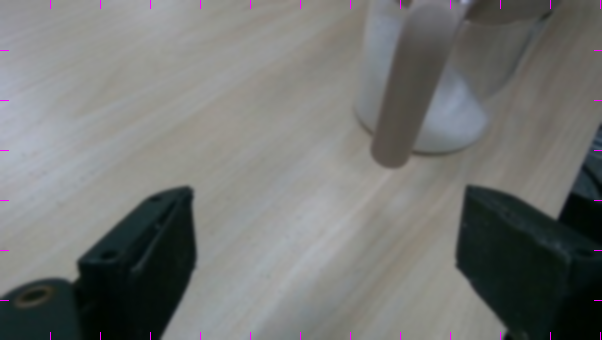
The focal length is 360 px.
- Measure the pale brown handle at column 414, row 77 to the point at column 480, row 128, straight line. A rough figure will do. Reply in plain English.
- 3 inches or so.
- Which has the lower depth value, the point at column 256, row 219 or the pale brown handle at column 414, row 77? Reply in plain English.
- The pale brown handle at column 414, row 77, it seems.
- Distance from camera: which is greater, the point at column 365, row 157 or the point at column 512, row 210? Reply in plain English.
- The point at column 365, row 157 is further away.
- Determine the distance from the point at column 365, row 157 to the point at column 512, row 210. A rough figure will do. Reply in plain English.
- That's roughly 5 inches.
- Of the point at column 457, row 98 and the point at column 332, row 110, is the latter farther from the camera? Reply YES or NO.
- YES
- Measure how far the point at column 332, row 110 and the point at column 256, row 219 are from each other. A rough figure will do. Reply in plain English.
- roughly 3 inches
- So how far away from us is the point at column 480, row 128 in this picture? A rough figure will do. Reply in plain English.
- It's about 8 inches away.
